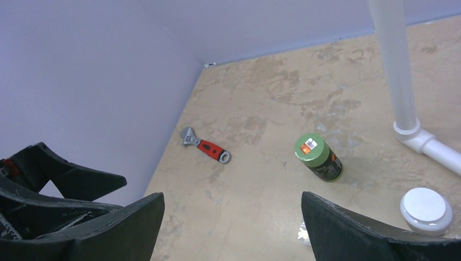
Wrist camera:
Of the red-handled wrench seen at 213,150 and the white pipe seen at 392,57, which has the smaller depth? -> white pipe
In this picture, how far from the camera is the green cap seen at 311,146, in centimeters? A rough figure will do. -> 37
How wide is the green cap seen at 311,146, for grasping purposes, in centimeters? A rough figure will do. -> 5
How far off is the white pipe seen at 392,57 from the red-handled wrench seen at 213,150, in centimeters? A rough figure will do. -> 48
